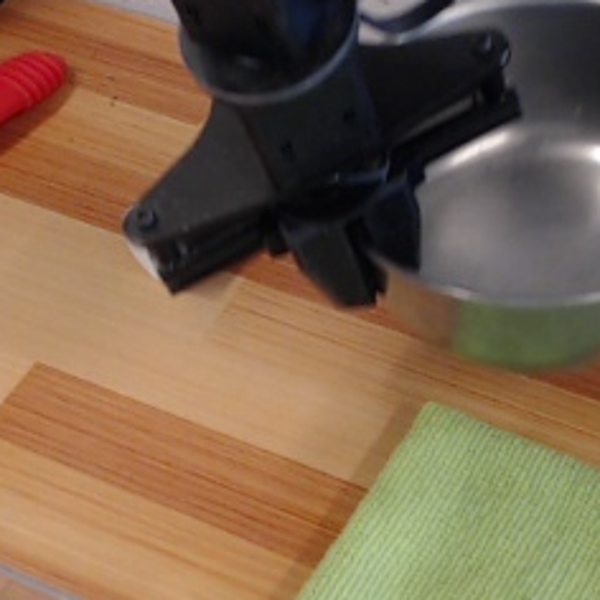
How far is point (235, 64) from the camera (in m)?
0.333
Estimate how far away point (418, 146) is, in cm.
38.8
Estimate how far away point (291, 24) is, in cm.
31.6
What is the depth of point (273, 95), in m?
0.328
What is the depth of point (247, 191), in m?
0.372
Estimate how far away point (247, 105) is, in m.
0.332
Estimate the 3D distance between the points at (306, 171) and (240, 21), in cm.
5.7
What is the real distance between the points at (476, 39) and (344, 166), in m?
0.046
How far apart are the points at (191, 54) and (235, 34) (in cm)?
1.6
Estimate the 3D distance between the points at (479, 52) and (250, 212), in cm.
7.0
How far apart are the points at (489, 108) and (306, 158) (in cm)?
5.4
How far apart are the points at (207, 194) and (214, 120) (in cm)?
2.1
